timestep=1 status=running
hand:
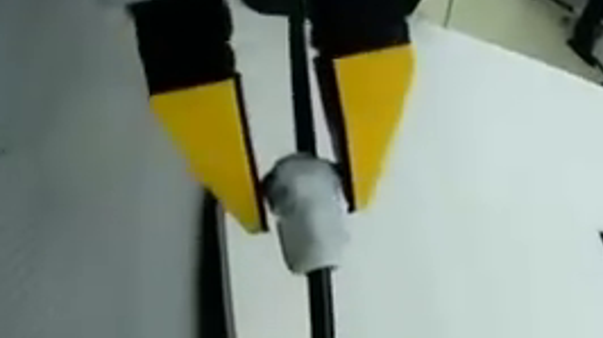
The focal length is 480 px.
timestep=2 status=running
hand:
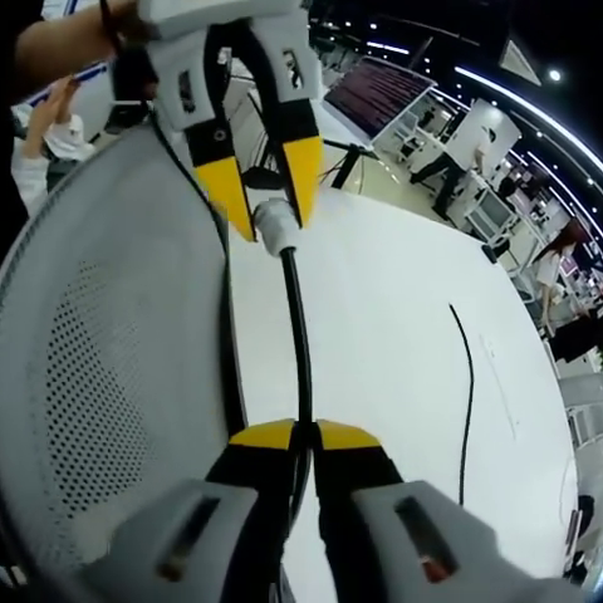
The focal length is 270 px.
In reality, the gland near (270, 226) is 18 mm wide.
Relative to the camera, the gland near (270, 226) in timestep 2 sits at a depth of 122 mm.
